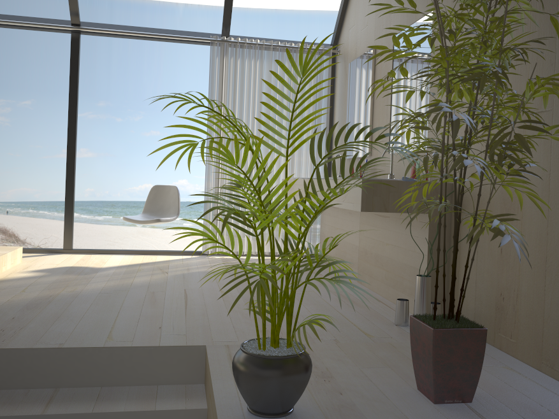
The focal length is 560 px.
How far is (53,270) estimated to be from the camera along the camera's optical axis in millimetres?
4350

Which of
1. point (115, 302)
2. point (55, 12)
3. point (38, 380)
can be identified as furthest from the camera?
point (55, 12)

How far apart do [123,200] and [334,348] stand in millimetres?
13497

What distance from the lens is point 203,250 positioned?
213 inches

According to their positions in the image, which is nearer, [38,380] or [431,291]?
[38,380]

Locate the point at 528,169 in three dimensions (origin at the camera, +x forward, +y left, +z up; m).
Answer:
(2.45, -1.09, 0.18)

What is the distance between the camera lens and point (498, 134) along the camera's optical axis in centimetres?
170

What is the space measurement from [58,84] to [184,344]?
1368 cm

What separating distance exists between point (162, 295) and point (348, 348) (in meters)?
1.46

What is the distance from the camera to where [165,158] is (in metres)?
2.01

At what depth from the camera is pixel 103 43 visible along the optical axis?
48.9ft

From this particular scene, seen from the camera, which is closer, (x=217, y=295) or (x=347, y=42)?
(x=217, y=295)

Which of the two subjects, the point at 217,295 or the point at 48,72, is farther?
the point at 48,72

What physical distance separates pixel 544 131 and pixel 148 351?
5.94 feet

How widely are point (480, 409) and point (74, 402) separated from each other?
154 centimetres

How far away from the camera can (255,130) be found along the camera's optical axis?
17.9 feet

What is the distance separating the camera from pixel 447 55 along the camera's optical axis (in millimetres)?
1825

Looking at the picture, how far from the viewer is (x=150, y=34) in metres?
5.17

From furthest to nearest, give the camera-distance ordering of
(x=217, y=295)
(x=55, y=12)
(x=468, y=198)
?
(x=55, y=12), (x=217, y=295), (x=468, y=198)

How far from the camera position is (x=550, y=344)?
2286 millimetres

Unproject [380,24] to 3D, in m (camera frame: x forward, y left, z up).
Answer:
(4.35, -0.79, 1.45)

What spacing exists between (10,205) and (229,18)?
1107 centimetres

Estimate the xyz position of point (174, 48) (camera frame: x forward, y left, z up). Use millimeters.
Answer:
(15316, 2854, 4396)
